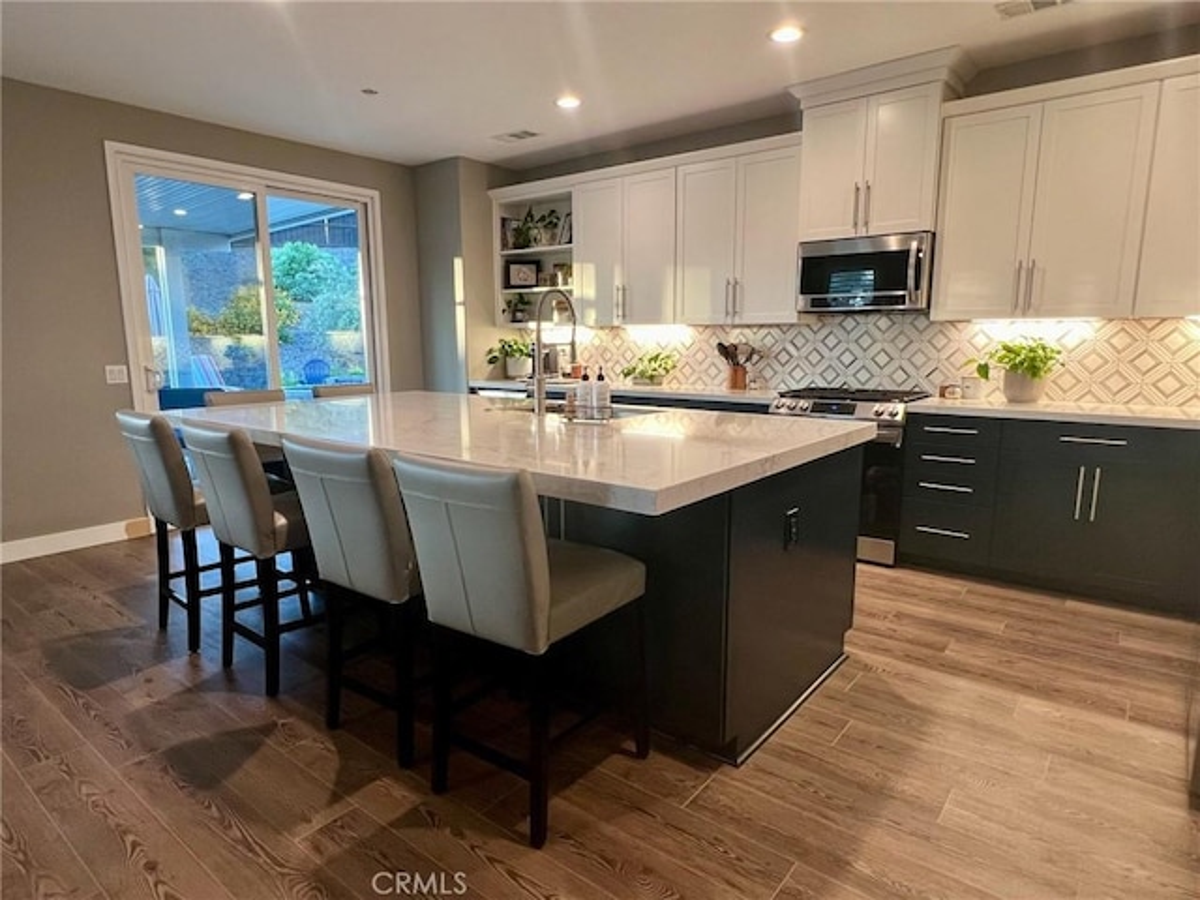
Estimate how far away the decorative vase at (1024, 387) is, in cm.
362.1
